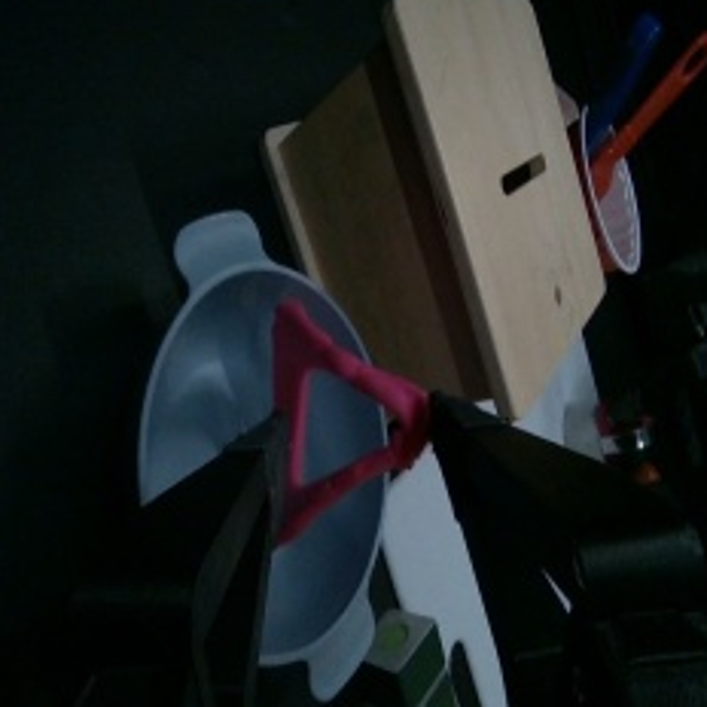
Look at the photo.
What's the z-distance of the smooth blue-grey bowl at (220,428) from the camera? 22.2 cm
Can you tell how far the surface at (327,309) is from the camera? 21.9 cm
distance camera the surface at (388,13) 19.0 cm
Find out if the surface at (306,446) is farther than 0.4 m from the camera no
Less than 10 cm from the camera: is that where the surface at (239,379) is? no
